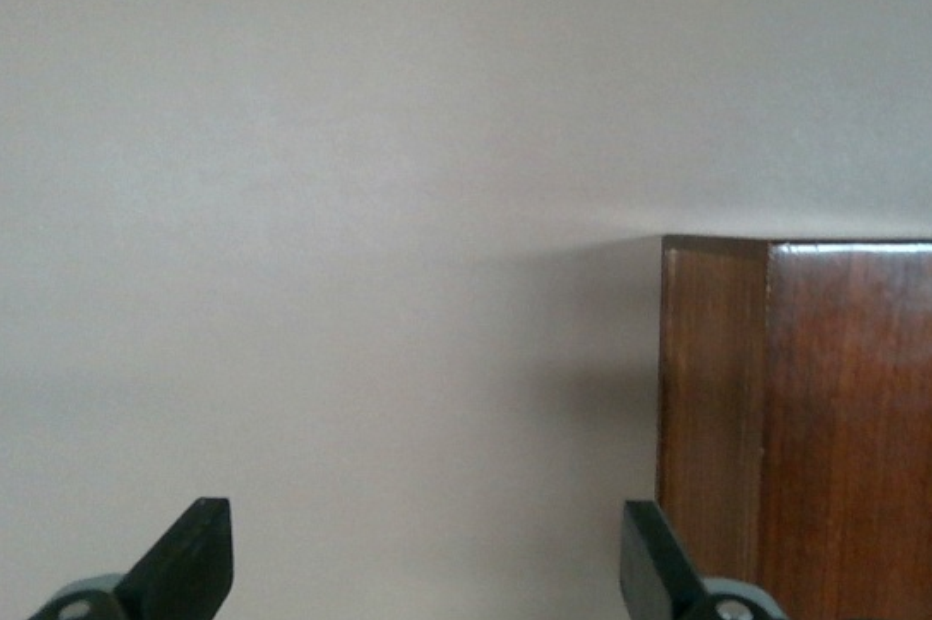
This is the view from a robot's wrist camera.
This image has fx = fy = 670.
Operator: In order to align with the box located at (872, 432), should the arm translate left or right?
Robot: I'd say right.
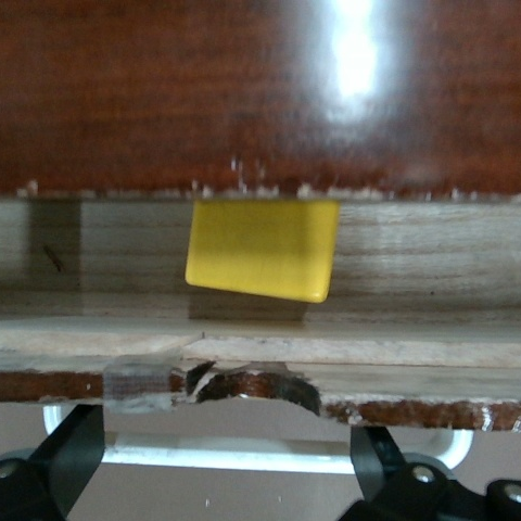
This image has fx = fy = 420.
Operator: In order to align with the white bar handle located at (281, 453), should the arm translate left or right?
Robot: I'd say right.
